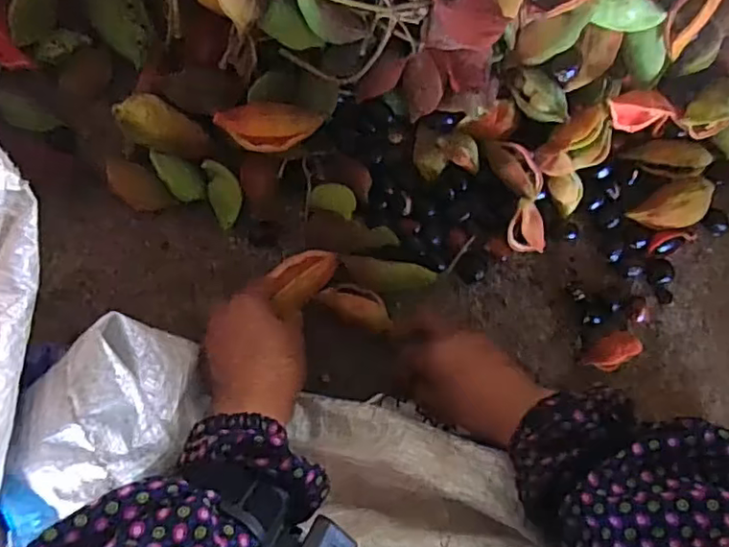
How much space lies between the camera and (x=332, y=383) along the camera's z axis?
0.503 meters

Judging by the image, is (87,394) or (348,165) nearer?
(87,394)

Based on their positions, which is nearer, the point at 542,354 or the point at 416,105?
the point at 416,105

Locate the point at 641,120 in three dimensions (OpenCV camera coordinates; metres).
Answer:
(0.227, -0.125, 0.476)

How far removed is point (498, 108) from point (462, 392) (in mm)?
228

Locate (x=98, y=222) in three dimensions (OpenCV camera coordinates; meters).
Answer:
(-0.228, -0.044, 0.520)

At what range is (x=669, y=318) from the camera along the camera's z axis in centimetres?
52.6

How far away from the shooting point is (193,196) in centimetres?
49.9

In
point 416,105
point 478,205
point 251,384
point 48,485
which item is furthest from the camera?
point 478,205

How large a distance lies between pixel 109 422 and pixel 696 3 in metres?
0.486

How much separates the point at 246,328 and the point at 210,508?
0.451 ft

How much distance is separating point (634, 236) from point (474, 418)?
0.230m

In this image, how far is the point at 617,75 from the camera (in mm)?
490

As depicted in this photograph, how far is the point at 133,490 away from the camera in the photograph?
0.287 metres

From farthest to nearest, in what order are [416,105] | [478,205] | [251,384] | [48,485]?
1. [478,205]
2. [416,105]
3. [251,384]
4. [48,485]

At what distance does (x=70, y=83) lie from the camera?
0.503 metres

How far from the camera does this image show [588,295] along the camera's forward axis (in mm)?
516

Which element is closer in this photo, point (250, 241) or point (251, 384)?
point (251, 384)

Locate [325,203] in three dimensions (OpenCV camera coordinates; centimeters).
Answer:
(-3.1, -5.7, 48.4)

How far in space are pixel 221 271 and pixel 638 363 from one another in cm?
37.9

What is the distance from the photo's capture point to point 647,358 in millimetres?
526

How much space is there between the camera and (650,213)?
50.8 centimetres

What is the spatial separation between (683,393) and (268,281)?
382 mm
